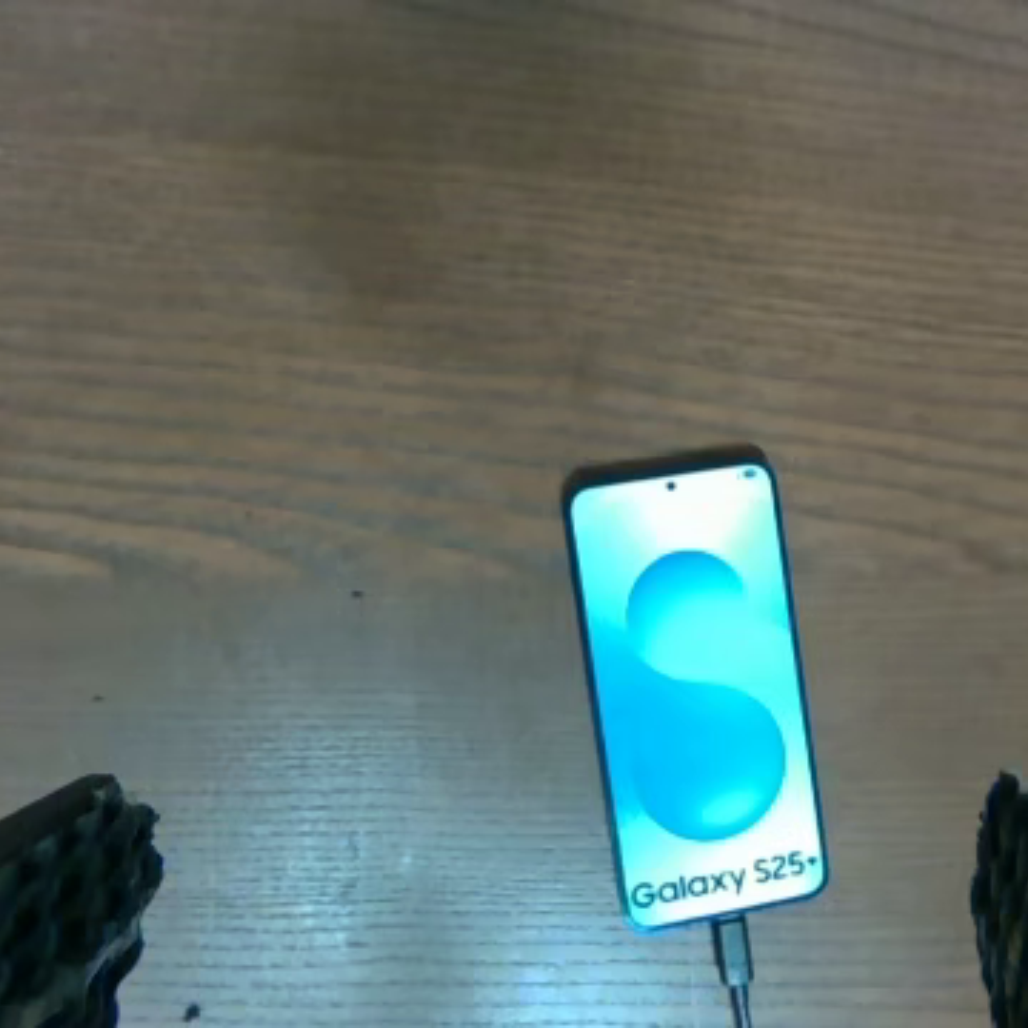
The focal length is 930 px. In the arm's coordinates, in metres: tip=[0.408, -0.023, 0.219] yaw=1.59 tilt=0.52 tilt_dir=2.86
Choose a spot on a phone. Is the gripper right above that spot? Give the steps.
Phone: pixel (675, 543)
Spot straight below the gripper: (459, 635)
Offset right in the image ≈ 0.072 m
Offset up in the image ≈ 0.032 m
Image right, in the arm's axes = (cos(yaw), sin(yaw)) = (cos(1.59), sin(1.59)) = (-0.019, 1.000)
Image up, in the arm's axes = (-sin(yaw), cos(yaw)) = (-1.000, -0.019)
Move = offset right · image right + offset up · image up = 0.072 · (-0.019, 1.000) + 0.032 · (-1.000, -0.019) = (-0.033, 0.071) m
New position = tip + move = (0.408, -0.023) + (-0.033, 0.071) = (0.375, 0.048) m
Length of the move = √((-0.033)² + 0.071²) = 0.078 m
Lined up (within 0.02 m)? 0.078 ≥ 0.02, so no
